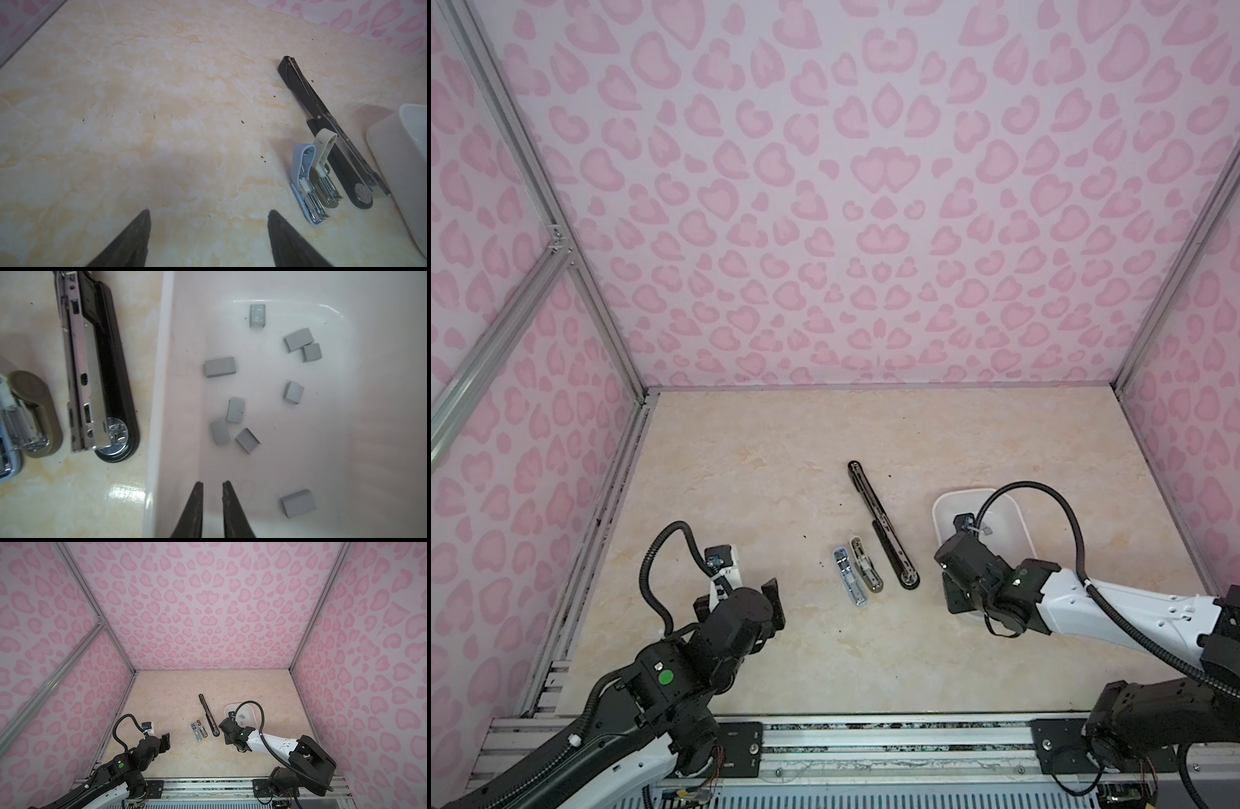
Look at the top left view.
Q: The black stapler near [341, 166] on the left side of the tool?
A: No
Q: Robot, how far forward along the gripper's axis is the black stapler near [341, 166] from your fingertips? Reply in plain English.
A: In the gripper's forward direction, the gap from the tips to the black stapler near [341, 166] measures 135 mm.
